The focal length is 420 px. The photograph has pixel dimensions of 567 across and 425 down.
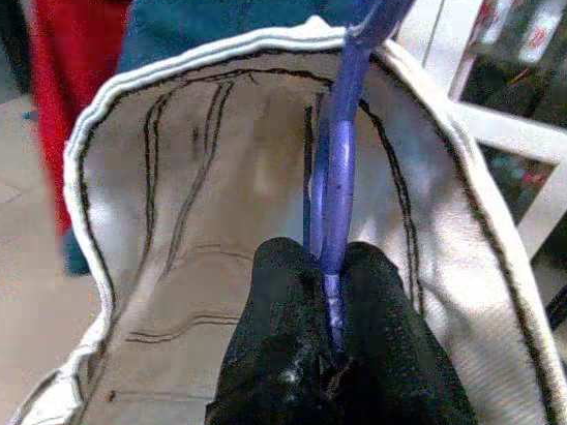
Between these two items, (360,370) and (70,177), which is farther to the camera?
(70,177)

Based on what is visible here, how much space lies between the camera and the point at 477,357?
84 mm

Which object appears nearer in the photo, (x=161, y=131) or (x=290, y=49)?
(x=290, y=49)

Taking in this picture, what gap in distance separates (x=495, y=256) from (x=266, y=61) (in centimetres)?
6.2

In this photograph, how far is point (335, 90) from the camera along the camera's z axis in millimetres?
78

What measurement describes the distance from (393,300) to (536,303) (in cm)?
3.0

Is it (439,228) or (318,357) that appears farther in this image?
(439,228)

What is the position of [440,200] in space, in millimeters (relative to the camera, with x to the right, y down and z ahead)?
(34, -3, 89)

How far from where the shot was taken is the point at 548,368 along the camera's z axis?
75mm

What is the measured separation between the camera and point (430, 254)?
9.6 cm

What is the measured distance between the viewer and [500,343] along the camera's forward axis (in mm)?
80

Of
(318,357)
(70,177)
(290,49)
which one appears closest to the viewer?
(318,357)

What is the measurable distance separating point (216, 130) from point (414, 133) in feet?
0.21

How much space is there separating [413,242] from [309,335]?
5.0 centimetres

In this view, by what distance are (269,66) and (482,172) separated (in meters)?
0.05

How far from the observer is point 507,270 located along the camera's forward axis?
3.12 inches

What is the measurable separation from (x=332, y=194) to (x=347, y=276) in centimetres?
1.7

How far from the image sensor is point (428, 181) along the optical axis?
0.297 feet

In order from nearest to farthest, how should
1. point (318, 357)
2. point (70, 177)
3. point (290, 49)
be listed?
point (318, 357) < point (290, 49) < point (70, 177)

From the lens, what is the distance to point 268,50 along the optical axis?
8.6 centimetres

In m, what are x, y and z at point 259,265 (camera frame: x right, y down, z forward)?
(-0.005, 0.010, 0.081)

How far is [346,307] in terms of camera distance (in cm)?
7.7

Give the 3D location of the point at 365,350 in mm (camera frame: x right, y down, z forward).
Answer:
(13, 22, 65)
